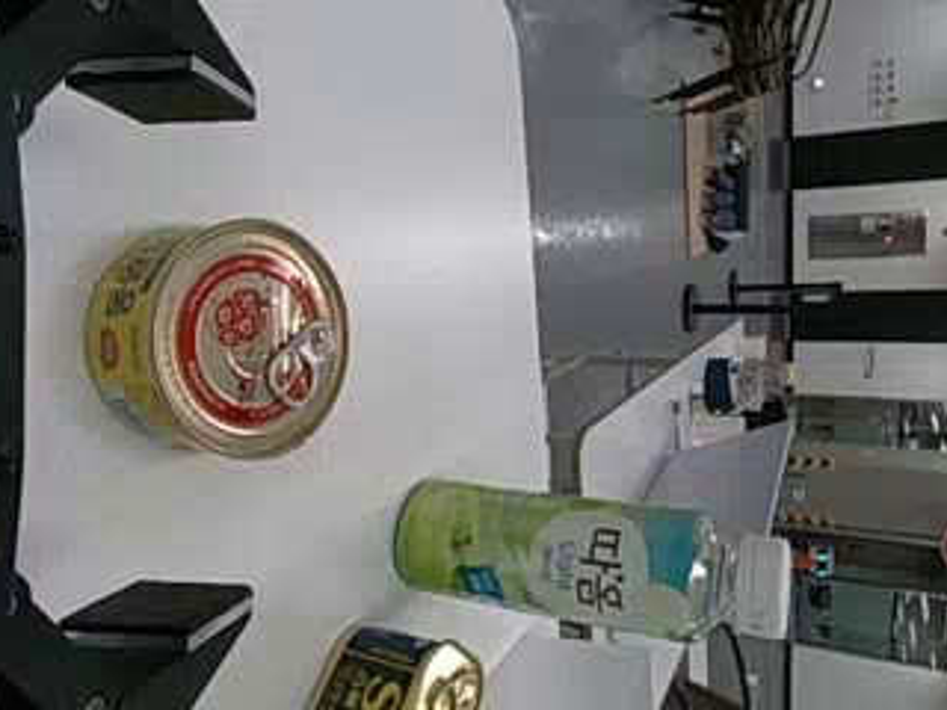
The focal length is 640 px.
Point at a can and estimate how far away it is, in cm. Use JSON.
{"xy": [214, 315], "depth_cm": 19.0}
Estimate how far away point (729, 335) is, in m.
1.641
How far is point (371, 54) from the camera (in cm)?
29.3
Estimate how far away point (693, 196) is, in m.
4.269
